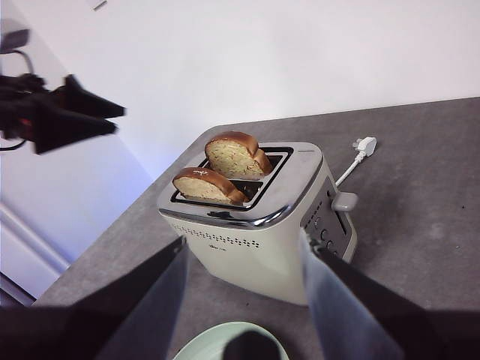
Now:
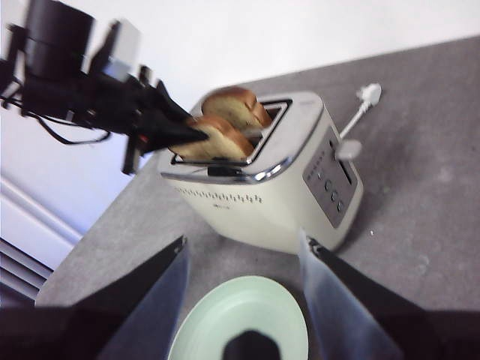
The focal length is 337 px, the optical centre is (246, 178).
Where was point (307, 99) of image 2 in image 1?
[307, 149]
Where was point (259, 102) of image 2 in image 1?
[260, 148]
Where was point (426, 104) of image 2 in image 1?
[419, 160]
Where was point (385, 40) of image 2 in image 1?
[381, 95]
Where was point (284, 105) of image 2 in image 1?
[285, 153]
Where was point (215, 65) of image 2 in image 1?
[218, 105]
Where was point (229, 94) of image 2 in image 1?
[233, 139]
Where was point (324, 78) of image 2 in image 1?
[322, 126]
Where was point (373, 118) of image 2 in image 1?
[367, 169]
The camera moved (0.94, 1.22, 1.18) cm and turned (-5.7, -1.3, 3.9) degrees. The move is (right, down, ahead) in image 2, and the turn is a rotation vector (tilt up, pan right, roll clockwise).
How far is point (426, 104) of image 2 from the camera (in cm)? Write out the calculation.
Match in image 1: (419, 160)
Lens distortion: small
Corrected for the turn = (419, 160) rotated by (5.7, 1.3, -3.9) degrees = (428, 113)
Disparity in y = 113 - 104 = 9 px, too small to triangulate
Estimated depth ~ 56.7 cm
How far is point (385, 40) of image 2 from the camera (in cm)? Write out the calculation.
Match in image 1: (381, 95)
Lens distortion: small
Corrected for the turn = (381, 95) rotated by (5.7, 1.3, -3.9) degrees = (387, 48)
Disparity in y = 48 - 40 = 8 px, too small to triangulate
Estimated depth ~ 72.3 cm
